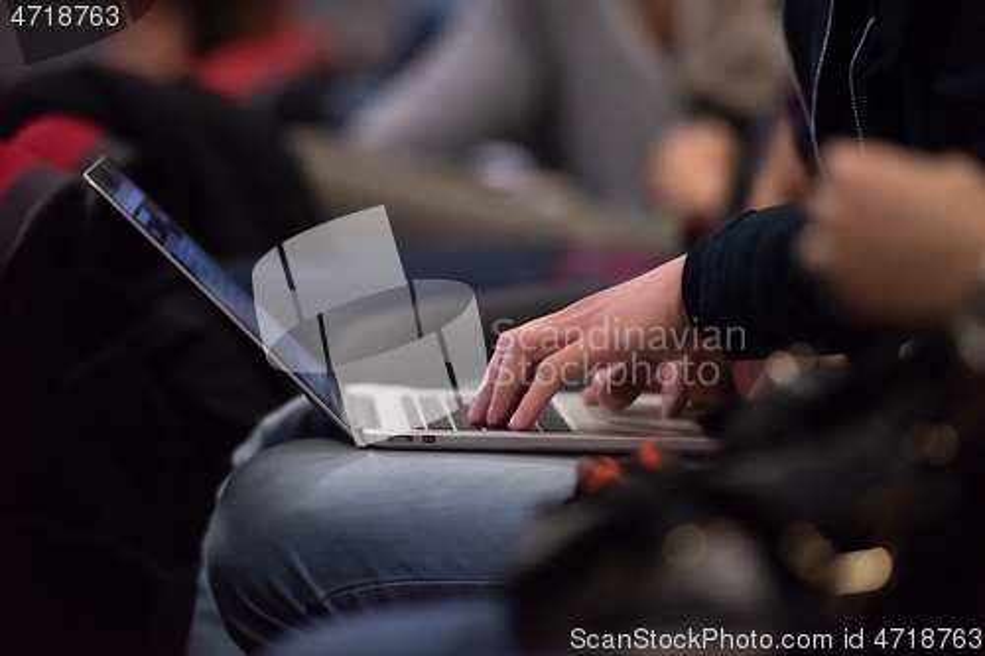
How far away from the viewer does the laptop keyboard sit (metres)?
=> 0.760
